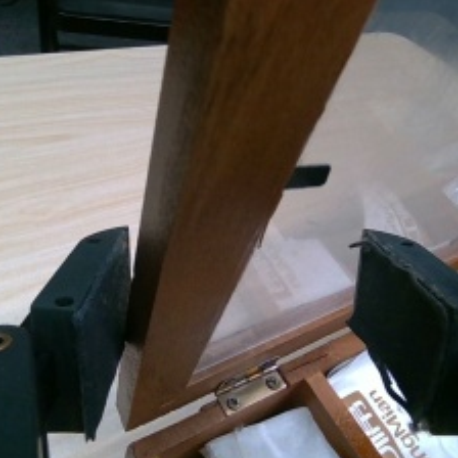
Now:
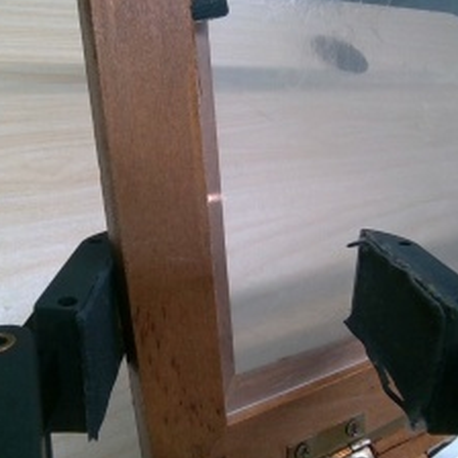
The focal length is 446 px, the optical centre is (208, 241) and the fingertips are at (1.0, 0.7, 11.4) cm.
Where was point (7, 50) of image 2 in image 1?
[2, 123]
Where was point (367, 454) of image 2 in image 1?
[274, 375]
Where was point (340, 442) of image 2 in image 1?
[255, 368]
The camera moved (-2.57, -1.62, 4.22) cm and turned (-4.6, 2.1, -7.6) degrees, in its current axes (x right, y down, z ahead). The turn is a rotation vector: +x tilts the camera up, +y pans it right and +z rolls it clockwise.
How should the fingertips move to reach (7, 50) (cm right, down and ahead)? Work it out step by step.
Same point in image 1: (2, 123)
Lens distortion: small, but the shift is too small to rely on once the turn is undone
Depth by eye: about 23.5 cm
Right of the camera: about -10.7 cm
Down from the camera: about -10.2 cm
Offset = (right, down, depth) - fingertips = (-10.7, -10.2, 23.5) - (1.0, 0.7, 11.4) = (-11.7, -10.9, 12.1) cm
Would closing now pinch that exact spot? no
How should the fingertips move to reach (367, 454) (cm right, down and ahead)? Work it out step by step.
Same point in image 1: (274, 375)
Lens distortion: small
Corrected for the turn = (274, 375) rotated by (4.6, -2.1, 7.6) degrees = (241, 343)
Disparity in x = 241 - 367 = -126 px
Pixels from centre = 241 - 208 = 33 px
Depth = (focal length * move right - pixels from centre * move ahead) / disparity = (446 * (-2.57) - 33 * 4.22) / (-126) = (-1146.22 - 139.26) / (-126) = -1285.48 / (-126) = 10.2 cm
Right of the camera = (x - centre x) * depth / focal length = (367 - 208) * 10.2 / 446 = 3.6 cm
Down from the camera = (y - centre y) * depth / focal length = (454 - 241) * 10.2 / 446 = 4.9 cm
Offset = (right, down, depth) - fingertips = (3.6, 4.9, 10.2) - (1.0, 0.7, 11.4) = (2.6, 4.2, -1.2) cm
Would closing now pinch that exact spot? no
